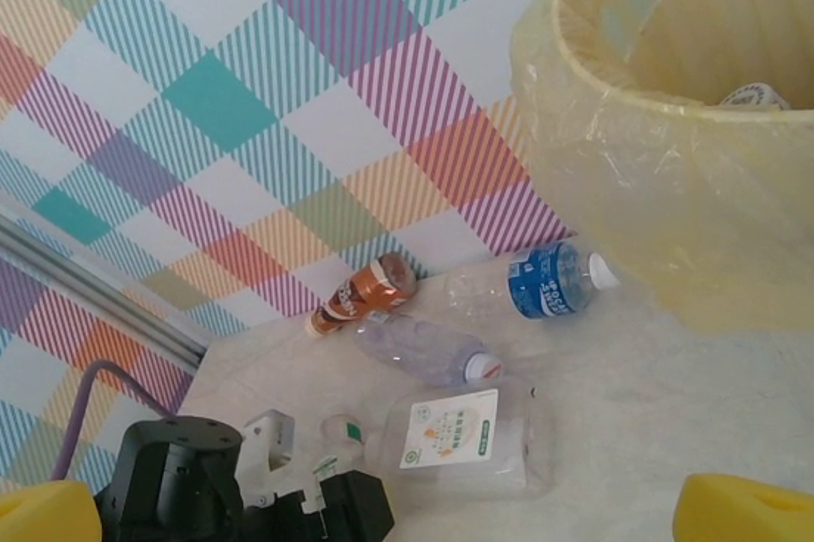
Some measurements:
Question: Give the distance from the end effector fingertips to the cream-yellow bin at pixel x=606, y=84.
A. 303 mm
B. 149 mm
Answer: B. 149 mm

